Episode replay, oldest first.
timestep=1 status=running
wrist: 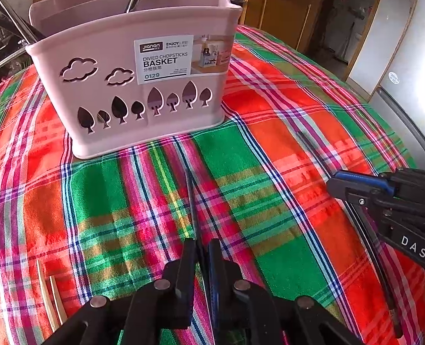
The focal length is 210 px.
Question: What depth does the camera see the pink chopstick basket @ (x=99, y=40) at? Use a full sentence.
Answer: Looking through the camera, the pink chopstick basket @ (x=99, y=40) is about 0.090 m away.

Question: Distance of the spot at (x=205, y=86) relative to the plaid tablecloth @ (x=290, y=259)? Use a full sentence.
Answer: A string stretched from the plaid tablecloth @ (x=290, y=259) to the spot at (x=205, y=86) would measure 0.142 m.

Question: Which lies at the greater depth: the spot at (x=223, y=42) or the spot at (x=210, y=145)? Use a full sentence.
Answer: Of the spot at (x=223, y=42) and the spot at (x=210, y=145), the one farther from the camera is the spot at (x=210, y=145).

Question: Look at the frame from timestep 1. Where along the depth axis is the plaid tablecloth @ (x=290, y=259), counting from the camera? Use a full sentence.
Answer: Looking through the camera, the plaid tablecloth @ (x=290, y=259) is about 0.125 m away.

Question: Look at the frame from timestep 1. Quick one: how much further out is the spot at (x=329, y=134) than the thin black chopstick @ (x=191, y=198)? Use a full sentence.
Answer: Behind the thin black chopstick @ (x=191, y=198), at a greater camera distance, sits the spot at (x=329, y=134), by 0.065 m.

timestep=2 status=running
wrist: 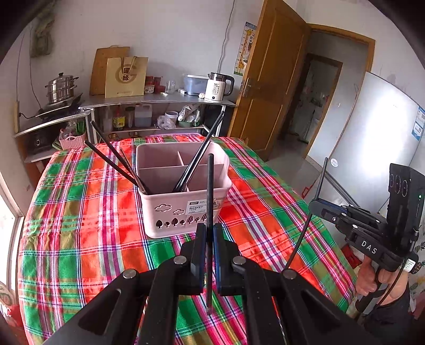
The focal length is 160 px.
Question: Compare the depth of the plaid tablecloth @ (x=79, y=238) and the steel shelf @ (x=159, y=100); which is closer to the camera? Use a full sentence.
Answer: Out of the plaid tablecloth @ (x=79, y=238) and the steel shelf @ (x=159, y=100), closest to the camera is the plaid tablecloth.

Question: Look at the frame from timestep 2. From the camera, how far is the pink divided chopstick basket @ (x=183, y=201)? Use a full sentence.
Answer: The pink divided chopstick basket @ (x=183, y=201) lies at roughly 0.244 m from the camera.

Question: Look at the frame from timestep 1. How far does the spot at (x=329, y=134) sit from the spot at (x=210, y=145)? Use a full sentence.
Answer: Going straight from the spot at (x=210, y=145) to the spot at (x=329, y=134) covers 0.138 m.

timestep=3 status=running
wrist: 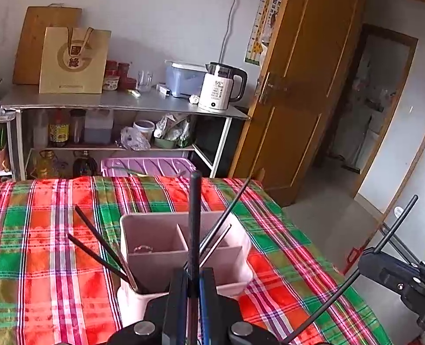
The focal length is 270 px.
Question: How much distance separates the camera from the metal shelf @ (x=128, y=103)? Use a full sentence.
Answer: The camera sees the metal shelf @ (x=128, y=103) at a depth of 1.145 m.

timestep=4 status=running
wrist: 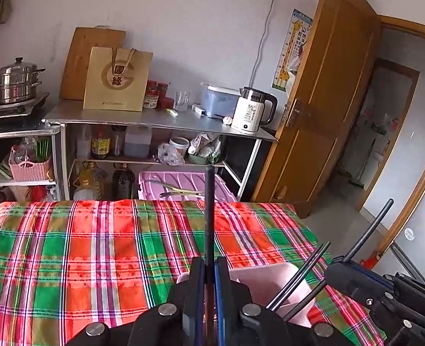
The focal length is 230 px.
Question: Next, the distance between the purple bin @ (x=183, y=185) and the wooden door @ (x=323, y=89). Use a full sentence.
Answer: The purple bin @ (x=183, y=185) and the wooden door @ (x=323, y=89) are 1.058 m apart.

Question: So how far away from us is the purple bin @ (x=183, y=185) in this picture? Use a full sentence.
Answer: The distance between the lens and the purple bin @ (x=183, y=185) is 1.366 m.

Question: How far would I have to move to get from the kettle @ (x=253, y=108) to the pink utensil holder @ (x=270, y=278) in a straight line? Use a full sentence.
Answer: The kettle @ (x=253, y=108) and the pink utensil holder @ (x=270, y=278) sit about 1.023 m from each other.

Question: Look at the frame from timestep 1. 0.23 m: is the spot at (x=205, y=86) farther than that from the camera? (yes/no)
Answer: No

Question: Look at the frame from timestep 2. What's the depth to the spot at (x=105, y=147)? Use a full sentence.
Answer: Measured from the camera, the spot at (x=105, y=147) is 0.448 m away.

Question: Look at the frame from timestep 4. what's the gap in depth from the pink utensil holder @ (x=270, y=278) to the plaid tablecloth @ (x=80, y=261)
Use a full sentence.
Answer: Behind the pink utensil holder @ (x=270, y=278), at a greater camera distance, sits the plaid tablecloth @ (x=80, y=261), by 0.070 m.

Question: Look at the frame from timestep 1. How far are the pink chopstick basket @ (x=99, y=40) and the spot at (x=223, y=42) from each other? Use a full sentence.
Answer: Between the pink chopstick basket @ (x=99, y=40) and the spot at (x=223, y=42), the distance is 0.083 m.

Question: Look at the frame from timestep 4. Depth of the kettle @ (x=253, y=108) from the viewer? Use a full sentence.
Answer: Along the camera's viewing axis, the kettle @ (x=253, y=108) is 1.159 m out.

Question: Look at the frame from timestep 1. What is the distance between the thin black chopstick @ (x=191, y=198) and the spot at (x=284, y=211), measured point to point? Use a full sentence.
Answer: As the crow flies, the thin black chopstick @ (x=191, y=198) to the spot at (x=284, y=211) is 0.069 m.

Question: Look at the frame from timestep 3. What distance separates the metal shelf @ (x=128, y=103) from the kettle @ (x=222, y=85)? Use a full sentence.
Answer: The estimated distance from the kettle @ (x=222, y=85) to the metal shelf @ (x=128, y=103) is 0.447 m.

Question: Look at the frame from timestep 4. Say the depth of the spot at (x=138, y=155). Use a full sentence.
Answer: The distance between the lens and the spot at (x=138, y=155) is 1.377 m.

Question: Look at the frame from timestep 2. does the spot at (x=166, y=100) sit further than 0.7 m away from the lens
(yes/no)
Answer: Yes

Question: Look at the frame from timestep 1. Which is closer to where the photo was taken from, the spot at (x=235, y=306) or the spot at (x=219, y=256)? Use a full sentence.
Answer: Of the spot at (x=235, y=306) and the spot at (x=219, y=256), the shallower in depth is the spot at (x=235, y=306).

